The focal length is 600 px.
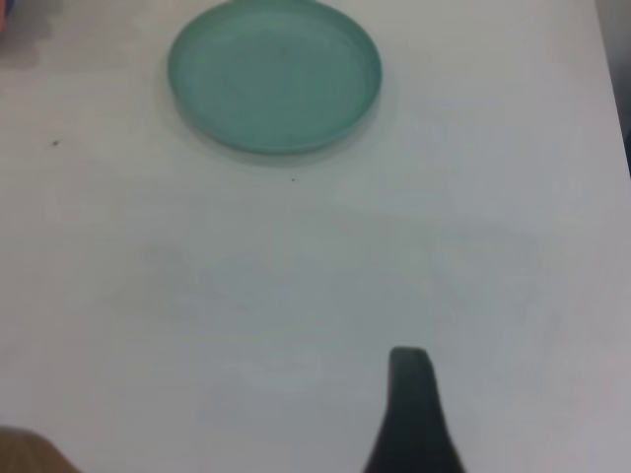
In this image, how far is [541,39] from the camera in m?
0.633

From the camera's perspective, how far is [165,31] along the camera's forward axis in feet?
2.026

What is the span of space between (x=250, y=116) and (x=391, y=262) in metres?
0.193

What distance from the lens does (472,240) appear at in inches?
19.66

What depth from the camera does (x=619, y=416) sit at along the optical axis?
0.428 meters

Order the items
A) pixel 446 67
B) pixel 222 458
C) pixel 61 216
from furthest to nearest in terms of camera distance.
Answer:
1. pixel 446 67
2. pixel 61 216
3. pixel 222 458

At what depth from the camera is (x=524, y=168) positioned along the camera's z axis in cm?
54.2

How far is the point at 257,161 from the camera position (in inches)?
21.08

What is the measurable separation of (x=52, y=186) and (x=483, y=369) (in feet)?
1.244

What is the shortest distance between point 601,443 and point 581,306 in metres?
0.105

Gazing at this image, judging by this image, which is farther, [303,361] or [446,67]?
[446,67]

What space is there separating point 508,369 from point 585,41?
0.386m

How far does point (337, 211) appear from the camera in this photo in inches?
20.07

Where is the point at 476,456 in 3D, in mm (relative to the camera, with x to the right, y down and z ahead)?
(113, 146, 410)

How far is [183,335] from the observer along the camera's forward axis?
1.467 feet

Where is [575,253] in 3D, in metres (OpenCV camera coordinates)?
(0.218, 0.010, 0.497)

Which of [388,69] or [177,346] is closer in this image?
[177,346]

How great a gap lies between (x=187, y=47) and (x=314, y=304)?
0.298m

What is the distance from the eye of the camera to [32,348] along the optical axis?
438mm

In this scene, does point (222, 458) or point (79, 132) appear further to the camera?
point (79, 132)

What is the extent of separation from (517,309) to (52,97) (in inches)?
17.85

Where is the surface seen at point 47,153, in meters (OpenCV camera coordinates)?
(-0.230, -0.078, 0.531)

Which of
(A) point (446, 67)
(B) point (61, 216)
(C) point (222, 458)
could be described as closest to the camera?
(C) point (222, 458)
